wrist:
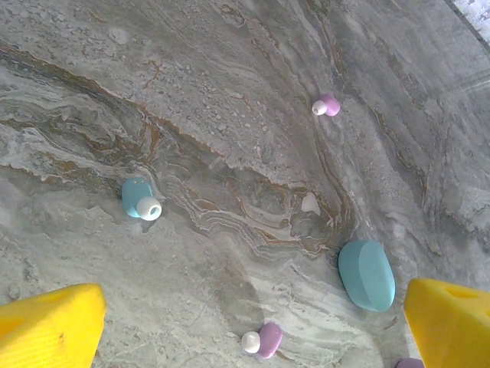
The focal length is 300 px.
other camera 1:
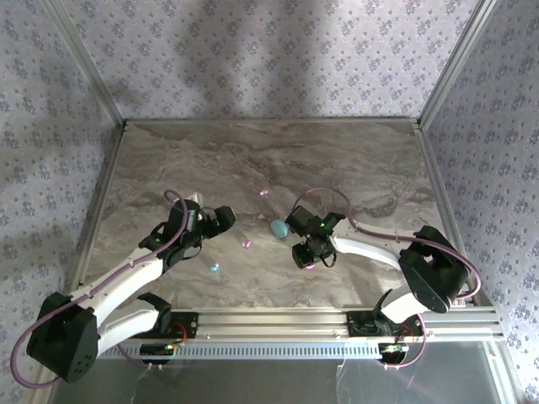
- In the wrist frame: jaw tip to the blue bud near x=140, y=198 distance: 3.5in
